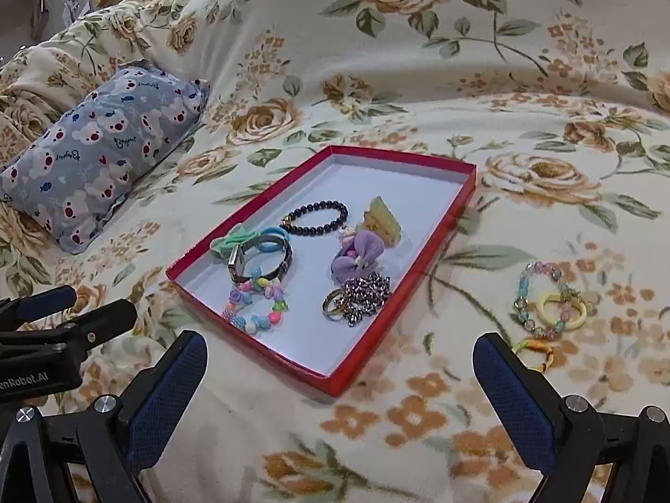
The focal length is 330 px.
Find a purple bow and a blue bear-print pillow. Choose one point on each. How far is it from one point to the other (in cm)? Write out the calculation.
Purple bow: pixel (358, 252), depth ~ 27.3 cm
Blue bear-print pillow: pixel (78, 171), depth ~ 52.3 cm
Offset across the image ~ 57.7 cm
Depth offset = 52.3 - 27.3 = 25.0 cm
Distance = sqrt(offset across the image**2 + depth offset**2) = sqrt(57.7**2 + 25.0**2) = 62.9 cm
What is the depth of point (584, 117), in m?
0.389
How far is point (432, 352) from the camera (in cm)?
20.3
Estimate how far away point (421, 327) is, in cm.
22.5
